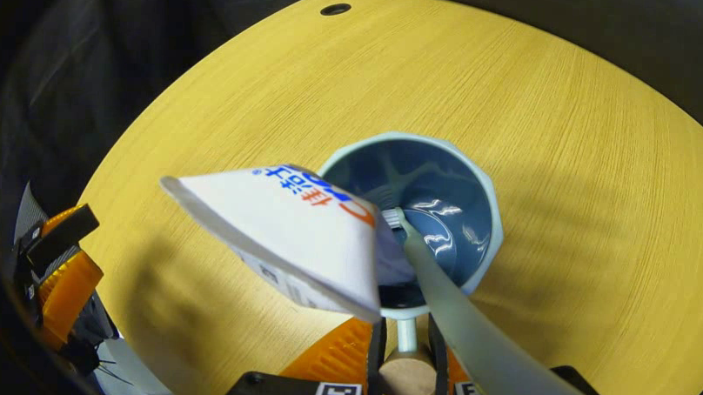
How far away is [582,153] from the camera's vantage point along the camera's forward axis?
188 mm

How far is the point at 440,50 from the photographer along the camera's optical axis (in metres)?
0.28

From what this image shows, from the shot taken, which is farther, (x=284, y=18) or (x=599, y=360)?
(x=284, y=18)

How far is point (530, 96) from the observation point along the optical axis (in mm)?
225

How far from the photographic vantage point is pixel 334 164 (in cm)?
11.5

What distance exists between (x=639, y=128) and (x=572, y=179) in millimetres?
153

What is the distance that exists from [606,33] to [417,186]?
41.2cm

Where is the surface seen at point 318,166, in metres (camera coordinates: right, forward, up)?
(-0.028, 0.237, 0.029)

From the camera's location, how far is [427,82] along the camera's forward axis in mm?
255

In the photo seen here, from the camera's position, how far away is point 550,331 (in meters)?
0.14

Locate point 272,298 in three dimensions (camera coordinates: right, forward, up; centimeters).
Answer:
(-6.3, 19.7, -8.7)

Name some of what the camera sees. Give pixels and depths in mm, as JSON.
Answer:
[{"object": "toothpaste", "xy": [292, 235], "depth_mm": 60}, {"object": "cup", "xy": [449, 190], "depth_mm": 127}]

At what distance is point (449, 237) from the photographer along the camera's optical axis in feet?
0.47

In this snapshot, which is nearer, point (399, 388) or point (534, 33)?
point (399, 388)

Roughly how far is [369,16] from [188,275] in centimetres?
43.9

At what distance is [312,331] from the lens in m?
0.18

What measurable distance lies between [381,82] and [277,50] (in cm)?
18.5

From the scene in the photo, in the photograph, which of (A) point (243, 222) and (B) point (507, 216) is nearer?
(A) point (243, 222)
